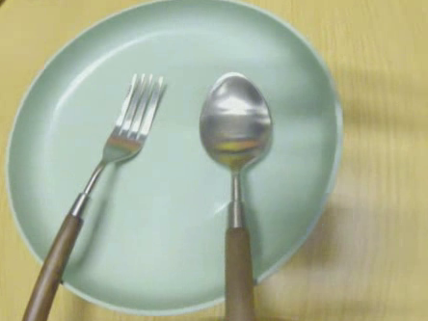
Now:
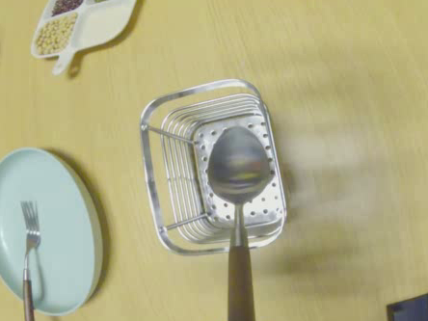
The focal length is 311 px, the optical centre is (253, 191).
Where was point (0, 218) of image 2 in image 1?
[64, 101]
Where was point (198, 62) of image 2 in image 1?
out of view
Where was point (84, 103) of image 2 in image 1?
out of view
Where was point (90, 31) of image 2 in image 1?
out of view
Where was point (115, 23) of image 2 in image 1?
out of view
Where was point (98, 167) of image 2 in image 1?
[332, 76]
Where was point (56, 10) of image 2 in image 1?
out of view
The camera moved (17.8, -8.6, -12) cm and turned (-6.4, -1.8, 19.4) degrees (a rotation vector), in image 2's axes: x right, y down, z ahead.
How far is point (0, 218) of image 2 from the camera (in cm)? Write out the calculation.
Match in image 1: (64, 101)
Lens distortion: too large to triangulate
Depth by eye ≈ 29.6 cm
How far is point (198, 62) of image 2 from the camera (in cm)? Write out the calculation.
Match in image 1: out of view, so can't triangulate
Depth by eye ≈ 26.8 cm
